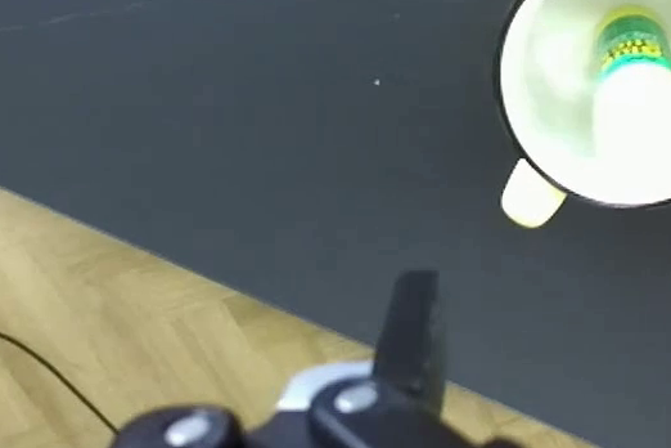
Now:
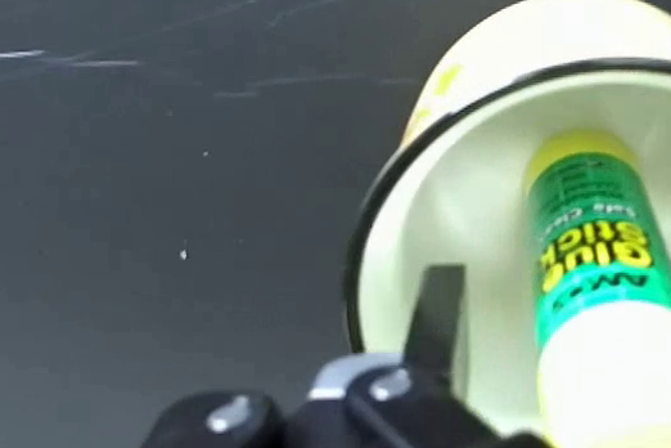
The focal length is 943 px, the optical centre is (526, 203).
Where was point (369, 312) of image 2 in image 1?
[508, 70]
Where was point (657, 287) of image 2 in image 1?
[663, 62]
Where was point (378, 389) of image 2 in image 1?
on the gripper
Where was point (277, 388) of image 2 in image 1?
[427, 178]
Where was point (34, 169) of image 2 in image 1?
[293, 21]
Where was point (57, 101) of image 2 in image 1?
out of view
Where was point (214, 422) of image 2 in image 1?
on the gripper
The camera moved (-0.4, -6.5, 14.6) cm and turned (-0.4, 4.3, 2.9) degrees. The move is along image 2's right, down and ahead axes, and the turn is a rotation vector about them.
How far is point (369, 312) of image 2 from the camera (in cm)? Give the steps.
Same point in image 1: (508, 70)
Lens distortion: small
Corrected for the turn = (508, 70) rotated by (0.4, -4.3, -2.9) degrees = (430, 66)
Shift in y = 66 − 312 = -246 px
Pixels from centre = 66 − 203 = -137 px
Depth = (focal length × move down − pixels from centre × move ahead) ÷ shift = (943 × (-6.5) − (-137) × 14.6) ÷ (-246) = (-6129.5 − (-2000.2)) ÷ (-246) = -4129.3 ÷ (-246) = 16.8 cm
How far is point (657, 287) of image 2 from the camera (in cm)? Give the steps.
Same point in image 1: (663, 62)
Lens distortion: small
Corrected for the turn = (663, 62) rotated by (0.4, -4.3, -2.9) degrees = (584, 51)
Shift in y = 51 − 287 = -236 px
Pixels from centre = 51 − 203 = -152 px
Depth = (focal length × move down − pixels from centre × move ahead) ÷ shift = (943 × (-6.5) − (-152) × 14.6) ÷ (-236) = (-6129.5 − (-2219.2)) ÷ (-236) = -3910.3 ÷ (-236) = 16.6 cm
